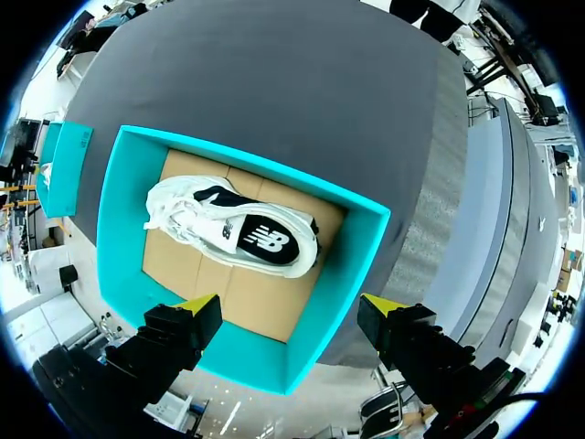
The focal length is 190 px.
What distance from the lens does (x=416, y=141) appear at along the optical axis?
0.295 metres

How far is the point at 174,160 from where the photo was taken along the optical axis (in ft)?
1.002

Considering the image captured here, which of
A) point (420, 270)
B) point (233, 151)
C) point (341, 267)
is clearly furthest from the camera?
point (420, 270)

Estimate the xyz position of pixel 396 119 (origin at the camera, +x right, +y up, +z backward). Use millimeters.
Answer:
(203, 201, -292)

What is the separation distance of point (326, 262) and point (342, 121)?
0.247 m

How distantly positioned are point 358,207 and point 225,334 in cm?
31.0

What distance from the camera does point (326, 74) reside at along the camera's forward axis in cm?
28.7

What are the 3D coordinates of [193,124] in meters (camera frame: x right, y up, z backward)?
(-0.189, 0.192, -0.304)

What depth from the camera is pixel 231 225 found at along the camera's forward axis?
0.730 ft

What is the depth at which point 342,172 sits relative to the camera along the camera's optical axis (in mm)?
307

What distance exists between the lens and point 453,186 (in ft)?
1.001

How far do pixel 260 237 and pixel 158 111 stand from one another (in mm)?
372

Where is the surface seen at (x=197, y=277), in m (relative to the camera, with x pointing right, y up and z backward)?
(-0.177, -0.102, -0.328)

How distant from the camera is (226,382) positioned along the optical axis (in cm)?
106.3

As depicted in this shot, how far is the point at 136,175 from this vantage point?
0.802 feet

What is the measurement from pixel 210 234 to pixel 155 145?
0.212m

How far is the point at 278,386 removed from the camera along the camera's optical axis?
22.0 cm

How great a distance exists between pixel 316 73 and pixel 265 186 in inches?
9.70

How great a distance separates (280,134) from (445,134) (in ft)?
1.199

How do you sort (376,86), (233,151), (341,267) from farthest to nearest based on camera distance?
(376,86), (341,267), (233,151)

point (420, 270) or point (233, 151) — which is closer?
point (233, 151)

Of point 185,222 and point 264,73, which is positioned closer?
point 185,222

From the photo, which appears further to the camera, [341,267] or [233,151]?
[341,267]
